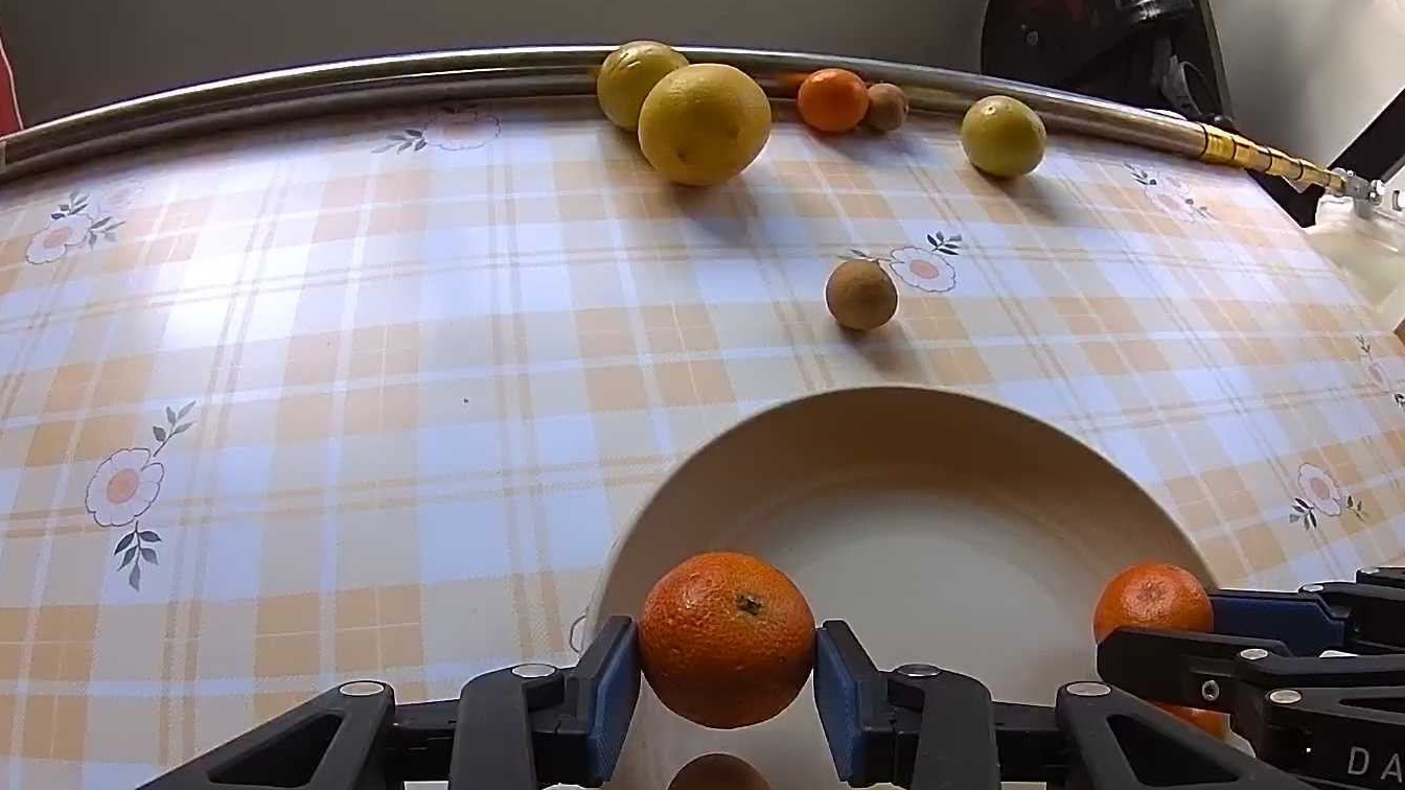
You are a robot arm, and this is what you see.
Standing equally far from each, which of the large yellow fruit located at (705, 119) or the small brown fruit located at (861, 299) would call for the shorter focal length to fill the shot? the large yellow fruit
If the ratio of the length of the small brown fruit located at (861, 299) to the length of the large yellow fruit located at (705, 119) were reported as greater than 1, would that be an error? yes
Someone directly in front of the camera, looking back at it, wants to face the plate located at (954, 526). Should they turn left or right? left
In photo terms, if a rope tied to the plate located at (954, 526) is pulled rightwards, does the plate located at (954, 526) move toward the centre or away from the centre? away from the centre
